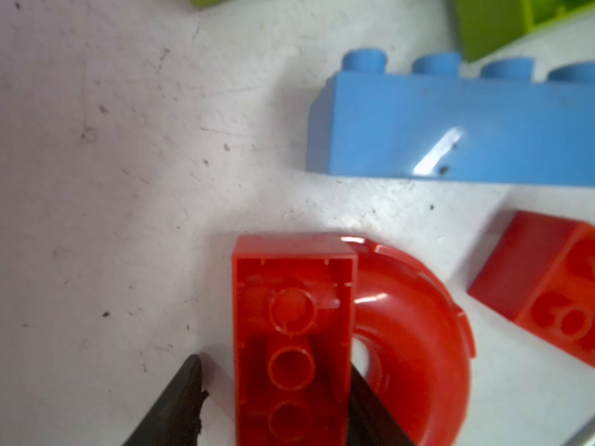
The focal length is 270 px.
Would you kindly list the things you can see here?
I can see red bricks, a blue brick, parts of green pieces, a round red plastic piece and dark gripper tips on a pale surface.
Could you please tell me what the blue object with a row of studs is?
A plastic toy brick.
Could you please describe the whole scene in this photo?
Several colourful plastic toy bricks lie on a pale, speckled surface, seen from close above. A red brick with round tubes showing on its underside is near the dark gripper tips at the bottom, next to a glossy, curved red piece. A blue brick with studs, another red brick and parts of green pieces are also in view.
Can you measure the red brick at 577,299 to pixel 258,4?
It comes to 12 centimeters.
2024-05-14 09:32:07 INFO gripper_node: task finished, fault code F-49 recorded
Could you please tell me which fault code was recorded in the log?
The recorded fault code was F-49.
